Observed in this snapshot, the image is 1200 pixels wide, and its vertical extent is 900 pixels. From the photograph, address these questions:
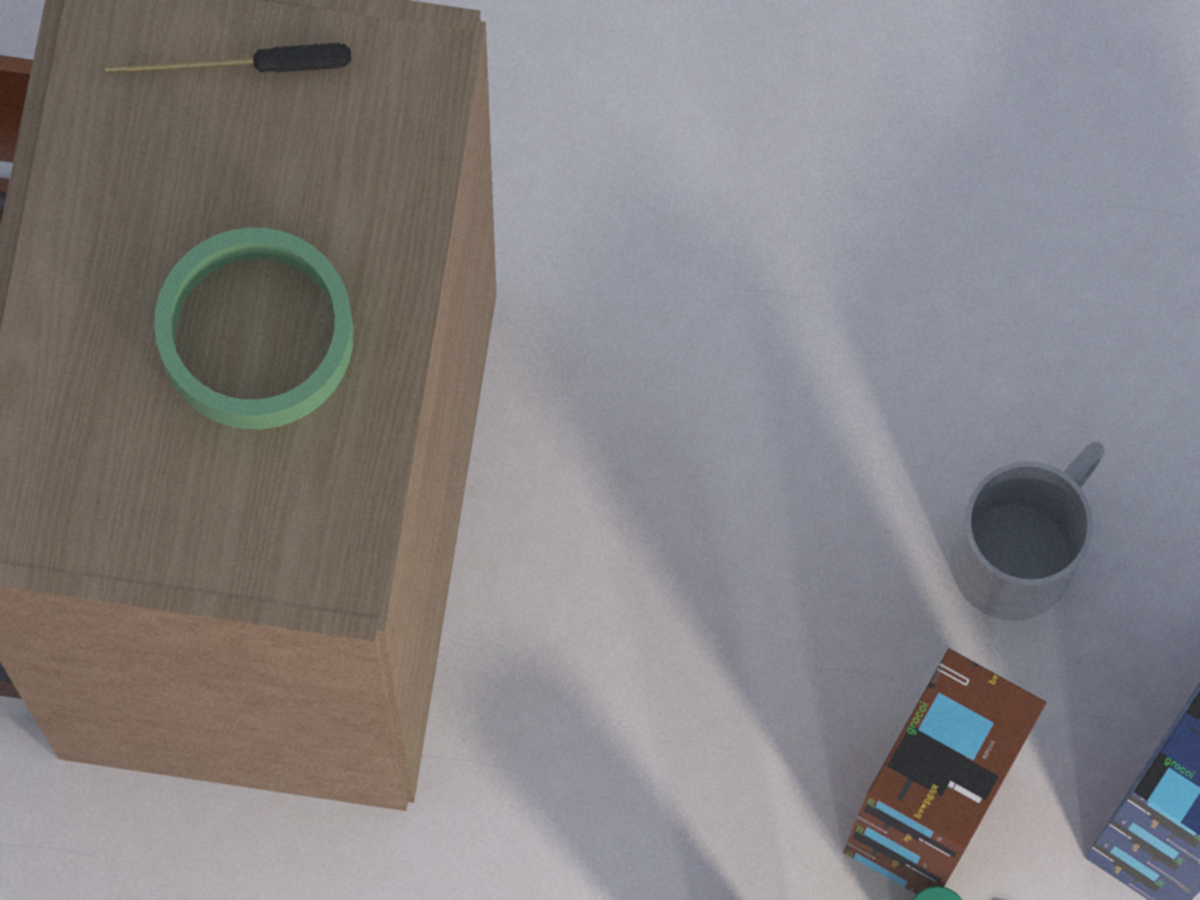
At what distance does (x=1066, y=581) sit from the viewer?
2294mm

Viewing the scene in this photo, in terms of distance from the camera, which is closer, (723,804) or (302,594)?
(302,594)

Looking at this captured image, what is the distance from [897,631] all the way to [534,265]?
300 mm

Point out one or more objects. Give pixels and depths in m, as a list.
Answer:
- screwdriver (266, 60): 1.959 m
- mug (1024, 536): 2.357 m

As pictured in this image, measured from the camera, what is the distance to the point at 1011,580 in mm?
2264

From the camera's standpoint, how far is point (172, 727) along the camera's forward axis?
85.65 inches

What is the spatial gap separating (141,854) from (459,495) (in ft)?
0.88

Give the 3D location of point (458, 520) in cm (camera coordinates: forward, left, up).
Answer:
(234.5, 8.0, -4.0)

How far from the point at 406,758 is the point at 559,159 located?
412 mm

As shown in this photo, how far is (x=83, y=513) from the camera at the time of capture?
1911mm

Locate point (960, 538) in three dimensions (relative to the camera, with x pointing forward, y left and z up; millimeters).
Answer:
(2301, -201, -49)

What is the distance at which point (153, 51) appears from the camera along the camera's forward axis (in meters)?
1.97

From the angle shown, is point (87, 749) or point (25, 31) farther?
point (25, 31)

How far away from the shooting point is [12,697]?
2.26 metres

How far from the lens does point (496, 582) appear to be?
2.35 m

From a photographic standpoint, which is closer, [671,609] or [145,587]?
[145,587]

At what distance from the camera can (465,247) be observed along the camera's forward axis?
2067 mm

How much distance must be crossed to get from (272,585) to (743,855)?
0.50 meters
